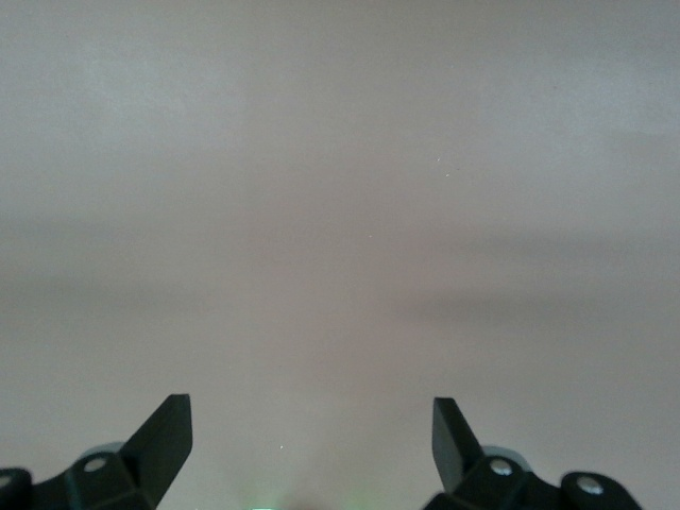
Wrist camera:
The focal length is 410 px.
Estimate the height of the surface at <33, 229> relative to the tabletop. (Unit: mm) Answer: 0mm
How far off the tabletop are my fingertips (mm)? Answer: 398mm
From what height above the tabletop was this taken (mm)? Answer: 542mm
